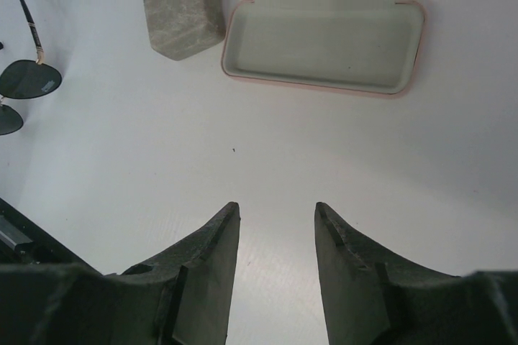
Q: is the thin black temple at (32, 28) more right than the gripper fingers
(yes/no)
A: no
Q: Left or right: where is the case at (327, 44) relative to the jaws?
A: Should be right.
Q: Along the approach axis only, how far from the fingertips to the thin black temple at (32, 28)?
A: Looks like 10.8 in.
